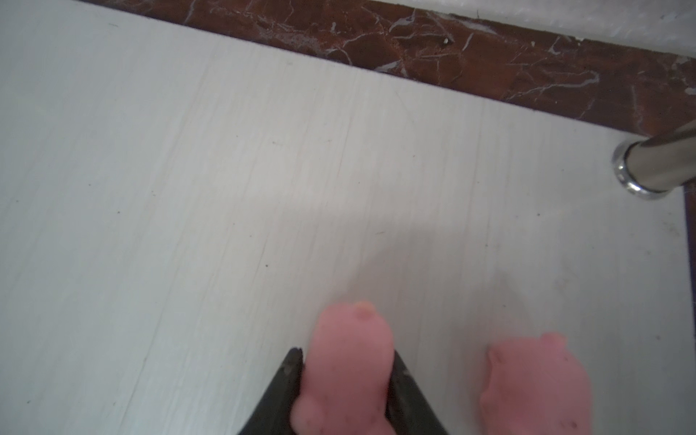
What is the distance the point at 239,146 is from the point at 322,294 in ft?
0.268

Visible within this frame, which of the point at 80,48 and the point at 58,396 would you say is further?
the point at 80,48

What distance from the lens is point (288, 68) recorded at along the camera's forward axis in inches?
5.42

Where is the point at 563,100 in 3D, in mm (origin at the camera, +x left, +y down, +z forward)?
(-195, -96, 213)

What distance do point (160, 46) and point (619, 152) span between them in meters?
0.256

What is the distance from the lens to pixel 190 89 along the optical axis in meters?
0.134

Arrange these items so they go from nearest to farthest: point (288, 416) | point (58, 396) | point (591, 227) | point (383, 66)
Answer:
point (288, 416) < point (58, 396) < point (591, 227) < point (383, 66)

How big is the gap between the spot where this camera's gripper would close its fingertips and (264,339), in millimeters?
33

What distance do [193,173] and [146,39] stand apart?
8.5 centimetres

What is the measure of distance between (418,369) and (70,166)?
18.9cm

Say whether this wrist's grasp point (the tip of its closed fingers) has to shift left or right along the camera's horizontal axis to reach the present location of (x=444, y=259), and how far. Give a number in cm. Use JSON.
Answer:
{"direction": "right", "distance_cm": 5.1}

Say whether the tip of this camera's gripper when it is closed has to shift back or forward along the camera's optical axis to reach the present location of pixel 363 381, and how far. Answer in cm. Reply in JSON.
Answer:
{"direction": "back", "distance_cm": 1.9}

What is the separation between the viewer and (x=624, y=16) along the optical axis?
238 mm

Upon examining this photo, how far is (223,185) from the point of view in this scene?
12.2 centimetres

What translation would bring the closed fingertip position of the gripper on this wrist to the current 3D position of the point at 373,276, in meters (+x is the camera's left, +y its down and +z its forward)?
(-0.017, -0.026, 0.019)

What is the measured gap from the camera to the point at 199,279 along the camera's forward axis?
11.2 cm

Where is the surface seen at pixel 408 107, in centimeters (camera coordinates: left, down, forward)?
(-3.8, -5.7, 13.4)

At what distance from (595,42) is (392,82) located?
0.241 metres

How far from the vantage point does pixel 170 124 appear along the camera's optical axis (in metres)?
0.129

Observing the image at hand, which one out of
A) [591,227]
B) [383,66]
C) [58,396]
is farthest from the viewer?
[383,66]

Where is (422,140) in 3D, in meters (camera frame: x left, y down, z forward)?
(-0.044, -0.039, 0.130)

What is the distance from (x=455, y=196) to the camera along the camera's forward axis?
0.123 meters

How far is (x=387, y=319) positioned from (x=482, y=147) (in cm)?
9.7

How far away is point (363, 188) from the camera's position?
123 millimetres

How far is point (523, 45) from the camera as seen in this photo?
0.739 ft

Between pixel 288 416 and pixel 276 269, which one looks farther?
pixel 276 269

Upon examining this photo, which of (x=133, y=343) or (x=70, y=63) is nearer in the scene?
(x=133, y=343)
